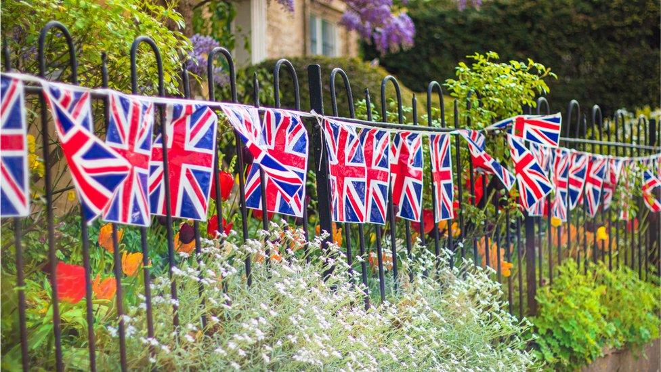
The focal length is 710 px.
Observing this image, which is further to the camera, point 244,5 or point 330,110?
point 244,5

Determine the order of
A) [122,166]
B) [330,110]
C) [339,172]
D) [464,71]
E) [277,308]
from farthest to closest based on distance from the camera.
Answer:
[330,110] > [464,71] > [339,172] > [277,308] > [122,166]

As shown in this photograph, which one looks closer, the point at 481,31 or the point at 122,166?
the point at 122,166

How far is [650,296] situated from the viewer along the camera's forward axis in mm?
5371

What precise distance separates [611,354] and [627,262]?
55.5 inches

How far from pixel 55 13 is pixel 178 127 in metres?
1.03

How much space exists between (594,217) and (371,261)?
2.49 meters

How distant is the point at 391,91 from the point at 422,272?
11.5 feet

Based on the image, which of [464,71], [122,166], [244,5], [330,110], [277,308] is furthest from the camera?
[244,5]

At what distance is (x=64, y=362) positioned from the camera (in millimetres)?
2443

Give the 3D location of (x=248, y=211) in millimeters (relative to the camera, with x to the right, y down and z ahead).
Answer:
(-559, 176, 4867)

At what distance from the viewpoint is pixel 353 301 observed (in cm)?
329

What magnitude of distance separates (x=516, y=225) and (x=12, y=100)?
3.67 metres

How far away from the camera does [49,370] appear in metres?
2.46

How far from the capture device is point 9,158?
6.57 feet

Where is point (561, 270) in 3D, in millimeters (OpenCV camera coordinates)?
(1617, 587, 4965)

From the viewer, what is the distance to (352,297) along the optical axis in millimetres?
2986

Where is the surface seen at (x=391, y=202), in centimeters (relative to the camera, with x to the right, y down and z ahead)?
(32, 8, 371)

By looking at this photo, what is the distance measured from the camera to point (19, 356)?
92.0 inches

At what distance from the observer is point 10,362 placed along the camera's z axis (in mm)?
2279

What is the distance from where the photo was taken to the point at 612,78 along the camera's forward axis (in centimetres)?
1149

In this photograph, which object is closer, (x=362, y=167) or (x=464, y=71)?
(x=362, y=167)

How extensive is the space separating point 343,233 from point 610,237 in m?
2.47
